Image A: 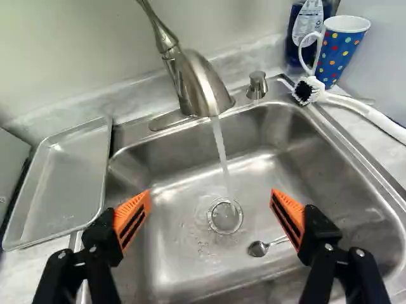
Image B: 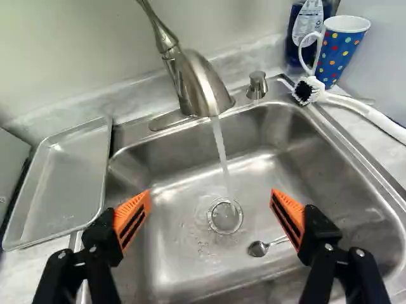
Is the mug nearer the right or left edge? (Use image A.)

right

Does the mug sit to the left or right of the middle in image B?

right

